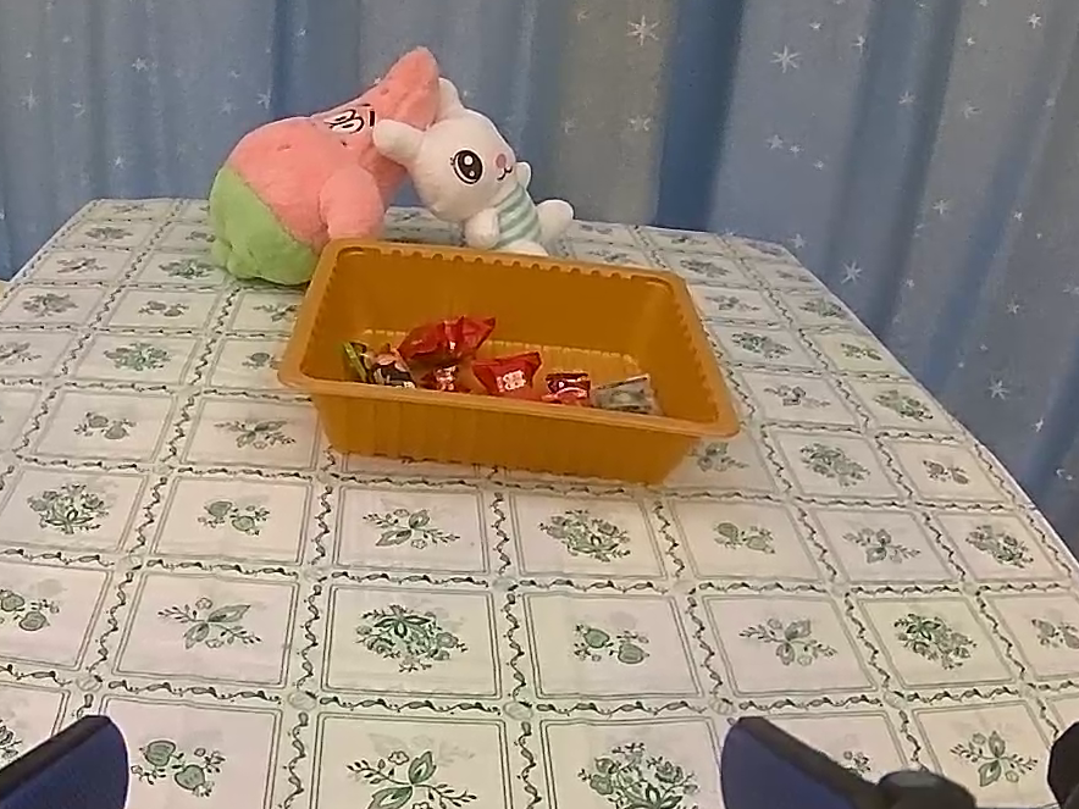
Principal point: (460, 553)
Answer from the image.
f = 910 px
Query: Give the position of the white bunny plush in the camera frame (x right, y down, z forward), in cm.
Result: (4.6, -27.5, 72.9)
